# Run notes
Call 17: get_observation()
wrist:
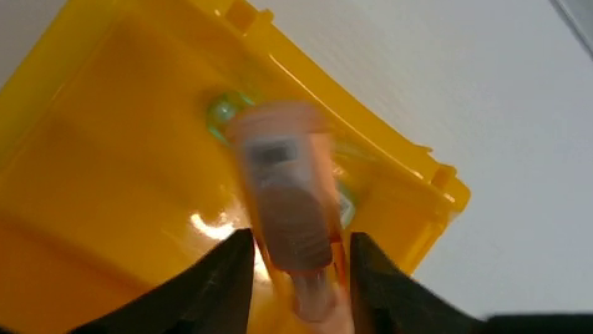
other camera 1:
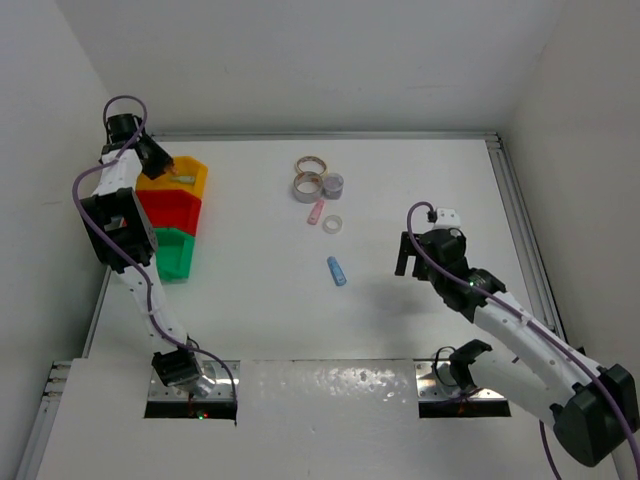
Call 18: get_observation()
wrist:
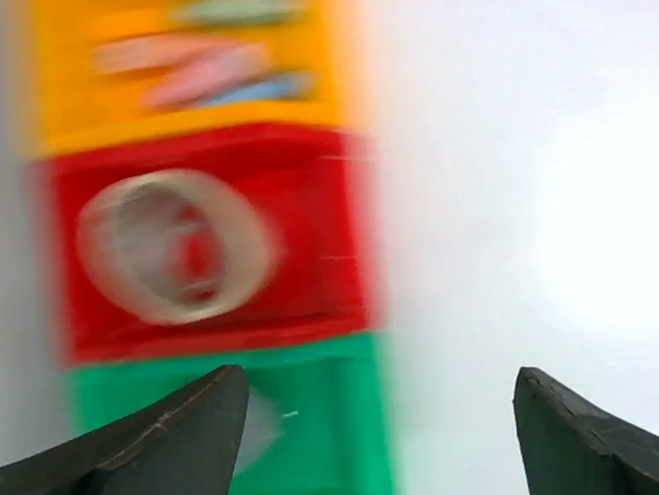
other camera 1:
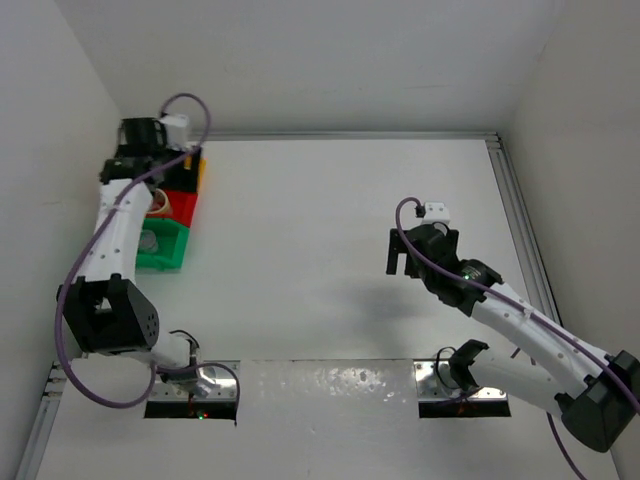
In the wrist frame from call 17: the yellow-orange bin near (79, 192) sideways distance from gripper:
left by 0.090 m
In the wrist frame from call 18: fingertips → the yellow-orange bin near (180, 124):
0.216 m
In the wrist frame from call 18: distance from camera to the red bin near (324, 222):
0.340 m
